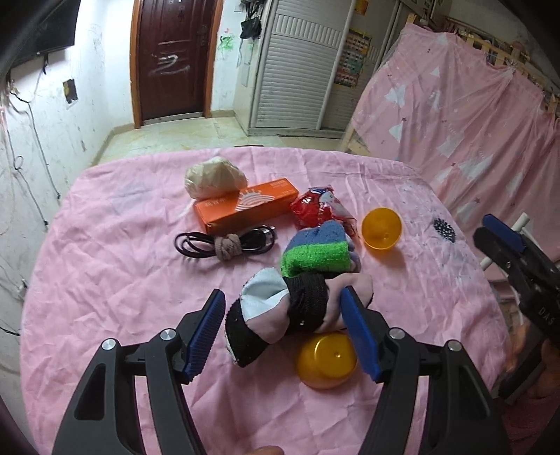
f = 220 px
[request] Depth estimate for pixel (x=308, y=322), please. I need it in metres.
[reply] 0.114 m
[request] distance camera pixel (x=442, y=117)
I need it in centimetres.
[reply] 92.2 cm
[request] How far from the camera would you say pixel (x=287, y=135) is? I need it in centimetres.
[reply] 203.7 cm
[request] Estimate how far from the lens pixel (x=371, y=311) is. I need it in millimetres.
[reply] 92 mm
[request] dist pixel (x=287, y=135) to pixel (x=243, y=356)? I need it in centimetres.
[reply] 224.2 cm
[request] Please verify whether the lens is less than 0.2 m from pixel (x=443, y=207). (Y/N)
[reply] N
